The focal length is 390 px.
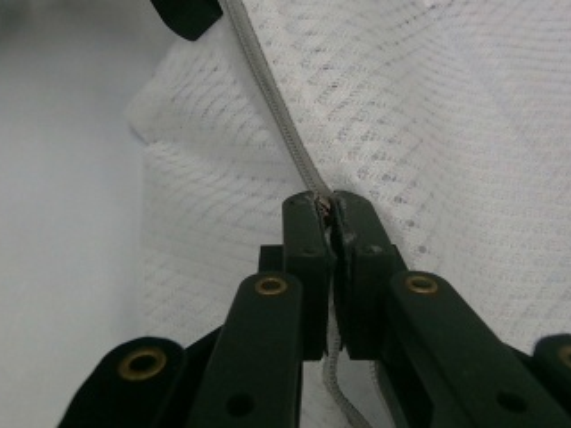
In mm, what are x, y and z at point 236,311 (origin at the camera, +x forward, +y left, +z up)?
(64, 8, -16)

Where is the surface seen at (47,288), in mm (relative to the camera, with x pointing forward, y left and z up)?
(165, 99, -31)

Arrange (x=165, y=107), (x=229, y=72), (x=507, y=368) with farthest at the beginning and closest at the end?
(x=165, y=107), (x=229, y=72), (x=507, y=368)

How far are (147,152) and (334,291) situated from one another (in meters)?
0.13

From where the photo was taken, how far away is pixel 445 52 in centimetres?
17.1

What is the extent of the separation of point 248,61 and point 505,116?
0.10 meters

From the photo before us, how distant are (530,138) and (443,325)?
0.12 meters

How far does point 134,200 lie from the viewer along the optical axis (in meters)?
0.17

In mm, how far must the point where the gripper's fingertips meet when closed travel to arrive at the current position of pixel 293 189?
23

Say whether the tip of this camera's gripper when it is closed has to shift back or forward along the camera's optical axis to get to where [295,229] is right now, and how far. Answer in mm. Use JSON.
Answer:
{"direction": "back", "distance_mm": 27}

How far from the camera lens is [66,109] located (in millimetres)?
210

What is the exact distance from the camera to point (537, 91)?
0.15 meters

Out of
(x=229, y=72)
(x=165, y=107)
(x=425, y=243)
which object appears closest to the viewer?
(x=425, y=243)

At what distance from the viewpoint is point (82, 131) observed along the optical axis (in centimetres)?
20.0

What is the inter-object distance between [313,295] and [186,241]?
9.0cm

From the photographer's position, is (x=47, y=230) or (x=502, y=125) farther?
(x=47, y=230)

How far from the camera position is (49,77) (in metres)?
0.22

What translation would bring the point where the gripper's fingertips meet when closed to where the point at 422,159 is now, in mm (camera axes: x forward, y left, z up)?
(21, -34, 25)

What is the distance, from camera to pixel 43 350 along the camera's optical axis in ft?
0.50

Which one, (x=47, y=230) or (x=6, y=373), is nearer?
(x=6, y=373)

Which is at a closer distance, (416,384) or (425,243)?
(416,384)

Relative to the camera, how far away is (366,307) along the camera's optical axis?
0.251ft

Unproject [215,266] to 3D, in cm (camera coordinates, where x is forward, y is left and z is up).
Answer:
(14.1, 2.5, -1.9)

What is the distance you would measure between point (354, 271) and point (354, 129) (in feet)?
0.17

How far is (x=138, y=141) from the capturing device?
188 mm

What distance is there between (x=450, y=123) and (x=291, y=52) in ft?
0.24

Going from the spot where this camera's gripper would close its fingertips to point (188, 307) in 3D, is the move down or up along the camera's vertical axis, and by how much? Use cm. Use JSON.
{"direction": "down", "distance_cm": 2.8}
